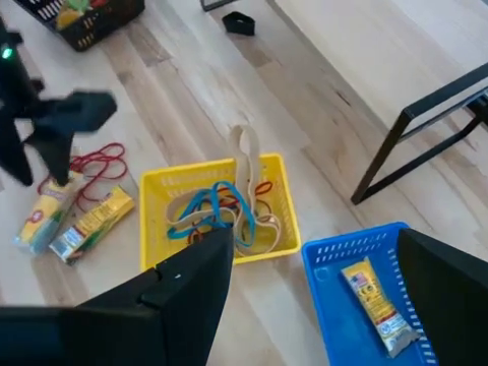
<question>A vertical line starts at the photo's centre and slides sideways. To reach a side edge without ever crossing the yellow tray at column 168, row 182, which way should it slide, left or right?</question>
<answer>right</answer>
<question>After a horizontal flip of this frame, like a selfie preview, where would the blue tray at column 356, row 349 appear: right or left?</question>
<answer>left</answer>
